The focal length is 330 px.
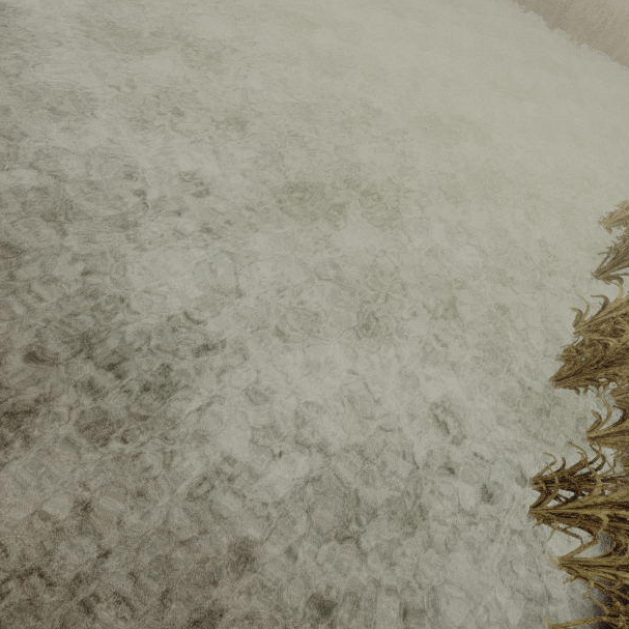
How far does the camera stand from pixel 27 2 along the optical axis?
622cm

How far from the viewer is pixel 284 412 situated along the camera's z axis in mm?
3961

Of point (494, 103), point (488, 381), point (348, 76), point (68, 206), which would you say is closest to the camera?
point (68, 206)

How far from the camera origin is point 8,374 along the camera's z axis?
3288 millimetres

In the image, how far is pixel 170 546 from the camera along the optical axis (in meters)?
3.03

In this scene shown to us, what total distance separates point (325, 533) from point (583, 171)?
1298 cm

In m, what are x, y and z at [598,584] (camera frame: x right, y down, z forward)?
(3.02, 2.88, 3.59)

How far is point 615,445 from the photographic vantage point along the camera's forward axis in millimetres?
4580

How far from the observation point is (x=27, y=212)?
4172 mm

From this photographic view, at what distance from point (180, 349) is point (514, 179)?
30.9ft

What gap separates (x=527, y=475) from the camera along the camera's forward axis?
14.9ft

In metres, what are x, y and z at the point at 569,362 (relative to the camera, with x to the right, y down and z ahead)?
(4.04, 0.76, 5.33)

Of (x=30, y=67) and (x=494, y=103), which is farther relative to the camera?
(x=494, y=103)

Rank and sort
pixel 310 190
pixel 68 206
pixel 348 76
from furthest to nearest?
1. pixel 348 76
2. pixel 310 190
3. pixel 68 206

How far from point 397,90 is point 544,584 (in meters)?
11.1

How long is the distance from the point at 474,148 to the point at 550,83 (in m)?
9.49

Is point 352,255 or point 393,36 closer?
point 352,255

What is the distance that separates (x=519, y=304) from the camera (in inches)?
250

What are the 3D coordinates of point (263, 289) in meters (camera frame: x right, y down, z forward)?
(-0.73, -0.36, 4.74)

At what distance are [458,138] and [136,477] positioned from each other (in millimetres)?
10459

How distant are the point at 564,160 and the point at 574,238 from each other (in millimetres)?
4158

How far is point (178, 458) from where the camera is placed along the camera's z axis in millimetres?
3397

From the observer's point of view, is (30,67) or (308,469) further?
(30,67)
